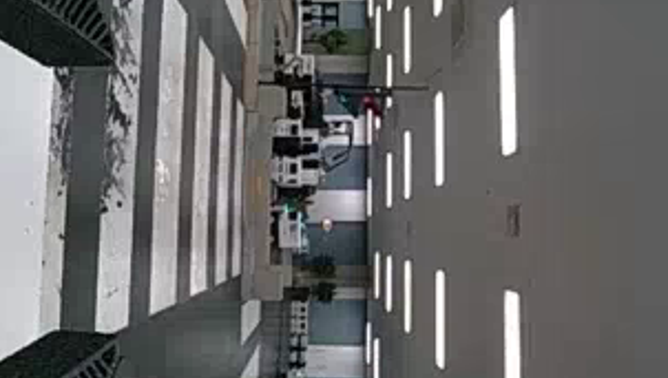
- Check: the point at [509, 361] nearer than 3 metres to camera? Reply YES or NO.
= NO.
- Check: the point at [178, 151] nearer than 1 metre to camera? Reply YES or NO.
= NO.
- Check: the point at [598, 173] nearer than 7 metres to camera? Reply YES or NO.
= YES.
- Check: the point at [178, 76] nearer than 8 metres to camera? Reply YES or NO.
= YES.
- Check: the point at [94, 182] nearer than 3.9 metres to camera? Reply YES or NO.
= YES.
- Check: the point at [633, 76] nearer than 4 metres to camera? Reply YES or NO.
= YES.
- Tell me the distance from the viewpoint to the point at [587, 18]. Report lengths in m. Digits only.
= 3.10
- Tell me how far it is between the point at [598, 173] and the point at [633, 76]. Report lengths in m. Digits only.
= 0.58
